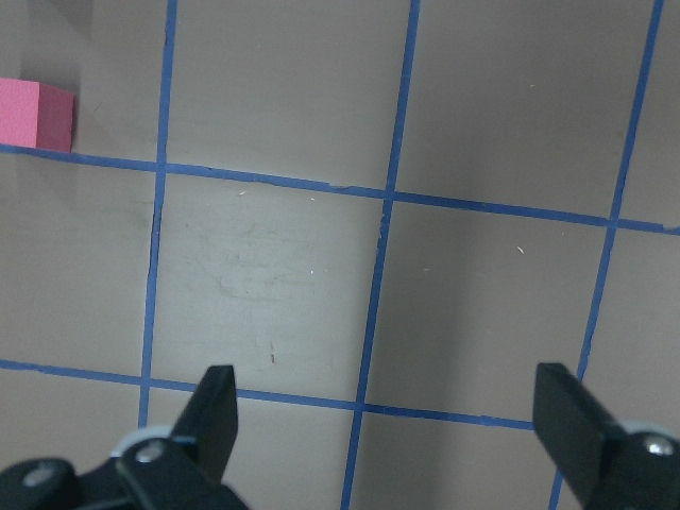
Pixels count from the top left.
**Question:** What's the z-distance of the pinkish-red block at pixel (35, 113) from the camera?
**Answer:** Around 441 millimeters.

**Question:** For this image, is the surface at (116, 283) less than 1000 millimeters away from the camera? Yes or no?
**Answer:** Yes.

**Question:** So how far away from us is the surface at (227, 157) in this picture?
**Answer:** Around 508 millimeters.

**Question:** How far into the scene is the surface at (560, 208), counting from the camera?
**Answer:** Around 526 millimeters.

